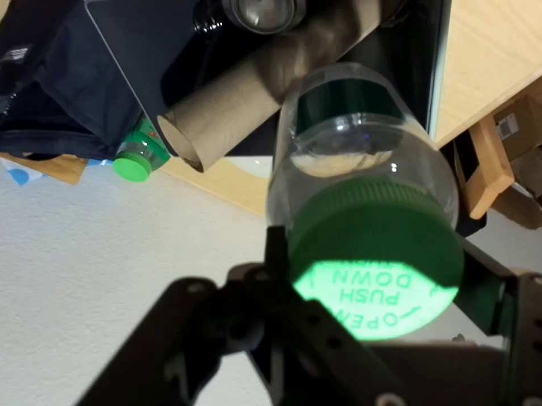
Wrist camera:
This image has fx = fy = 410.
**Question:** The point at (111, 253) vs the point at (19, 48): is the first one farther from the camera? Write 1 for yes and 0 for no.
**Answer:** 1

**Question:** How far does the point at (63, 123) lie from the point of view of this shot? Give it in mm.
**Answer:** Roughly 594 mm.

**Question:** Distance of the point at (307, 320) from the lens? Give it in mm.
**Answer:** Roughly 95 mm.

